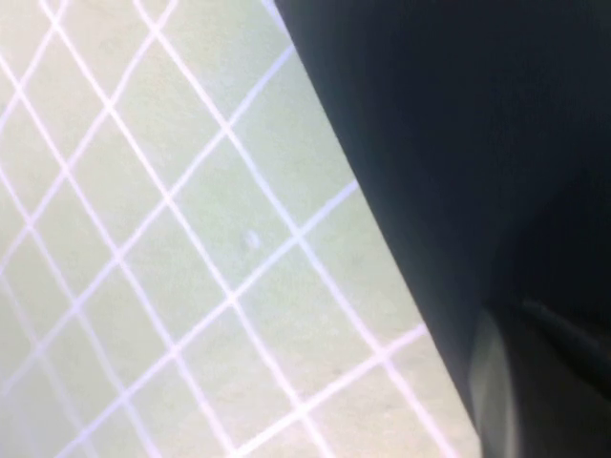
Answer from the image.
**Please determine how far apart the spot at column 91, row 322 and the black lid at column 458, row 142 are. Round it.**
Roughly 0.18 meters.

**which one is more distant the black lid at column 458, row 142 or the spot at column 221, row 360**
The spot at column 221, row 360.

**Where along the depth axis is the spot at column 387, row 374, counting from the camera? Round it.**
Roughly 0.18 meters.

